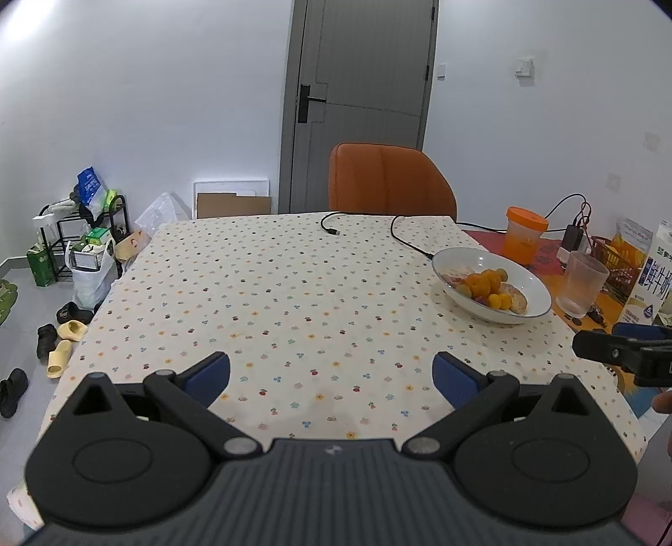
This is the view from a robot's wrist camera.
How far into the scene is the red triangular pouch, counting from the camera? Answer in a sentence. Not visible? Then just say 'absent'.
absent

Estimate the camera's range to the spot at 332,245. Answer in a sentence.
That's 22.3 in.

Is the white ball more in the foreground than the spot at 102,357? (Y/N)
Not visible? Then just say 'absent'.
absent

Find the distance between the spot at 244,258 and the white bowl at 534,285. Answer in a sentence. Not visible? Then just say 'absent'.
It's about 19.3 in.

